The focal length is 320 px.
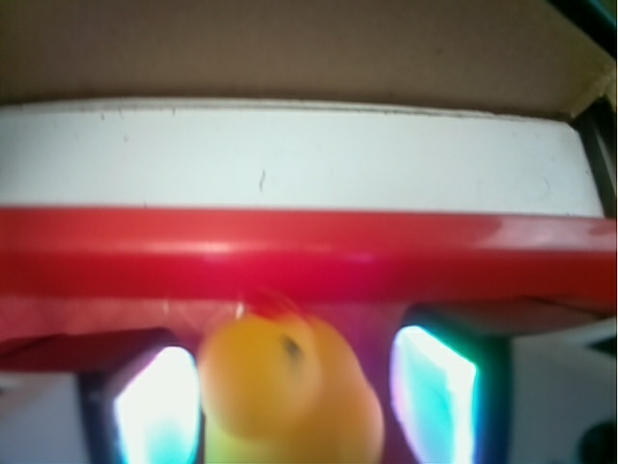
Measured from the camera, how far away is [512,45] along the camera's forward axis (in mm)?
84

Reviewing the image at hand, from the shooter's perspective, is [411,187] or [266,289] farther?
[411,187]

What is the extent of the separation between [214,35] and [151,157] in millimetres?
38

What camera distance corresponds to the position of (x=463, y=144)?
10.2 cm

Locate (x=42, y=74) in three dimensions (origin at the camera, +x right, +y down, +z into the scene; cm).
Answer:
(-7.4, -4.8, 8.7)

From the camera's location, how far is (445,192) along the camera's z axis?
96 mm

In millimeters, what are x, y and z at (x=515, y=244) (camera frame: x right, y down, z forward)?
(48, 2, 67)

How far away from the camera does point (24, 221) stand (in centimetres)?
6.2

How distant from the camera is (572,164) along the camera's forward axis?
0.104m

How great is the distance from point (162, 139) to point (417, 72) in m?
0.079

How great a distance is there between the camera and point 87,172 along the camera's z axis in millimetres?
90

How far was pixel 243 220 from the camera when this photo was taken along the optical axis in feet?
0.213

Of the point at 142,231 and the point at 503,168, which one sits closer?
the point at 142,231

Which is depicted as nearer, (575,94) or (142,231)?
(142,231)

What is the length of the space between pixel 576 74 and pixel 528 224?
6.7 centimetres

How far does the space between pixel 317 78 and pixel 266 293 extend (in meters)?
0.066

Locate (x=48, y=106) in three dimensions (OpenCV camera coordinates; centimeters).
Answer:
(-7.9, -4.2, 9.5)

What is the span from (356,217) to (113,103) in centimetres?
8.6

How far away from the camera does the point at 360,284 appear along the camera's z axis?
0.071 metres

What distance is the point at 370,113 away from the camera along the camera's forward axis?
103 millimetres

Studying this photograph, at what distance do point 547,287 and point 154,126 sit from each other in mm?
118
